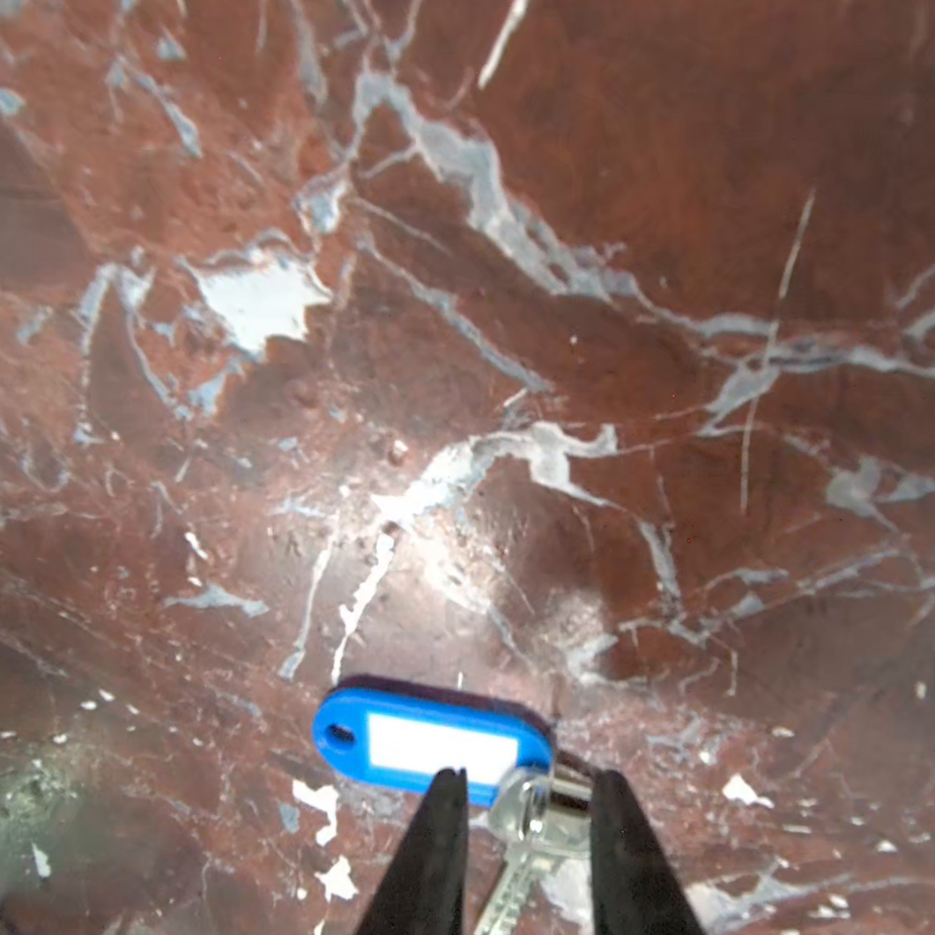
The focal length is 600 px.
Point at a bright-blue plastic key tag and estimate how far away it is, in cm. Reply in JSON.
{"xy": [393, 732], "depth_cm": 11.8}
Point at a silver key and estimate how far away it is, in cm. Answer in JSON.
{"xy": [539, 813], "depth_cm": 11.7}
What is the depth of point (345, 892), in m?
0.140
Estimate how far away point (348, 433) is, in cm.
10.1
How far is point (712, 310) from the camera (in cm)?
8.6
